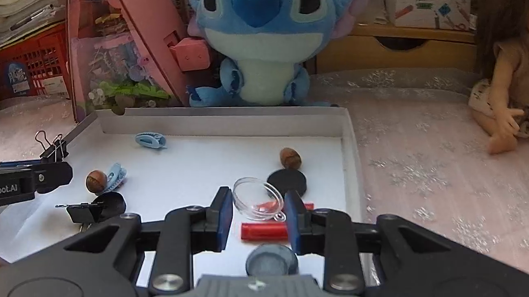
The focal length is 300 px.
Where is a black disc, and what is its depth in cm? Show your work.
Pixel: (285, 180)
Endpoints: (270, 184), (306, 181)
Span in pixels = √((306 − 270)² + (184 − 181)²) = 36 px
True span ≈ 3.0 cm
Distance = focal length × true span / span in pixels = 300 × 3.0 / 36 = 25.0 cm
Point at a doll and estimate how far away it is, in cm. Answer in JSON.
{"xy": [516, 73], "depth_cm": 25.8}
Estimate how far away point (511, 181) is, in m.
0.210
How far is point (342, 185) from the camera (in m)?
0.244
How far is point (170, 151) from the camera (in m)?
0.311
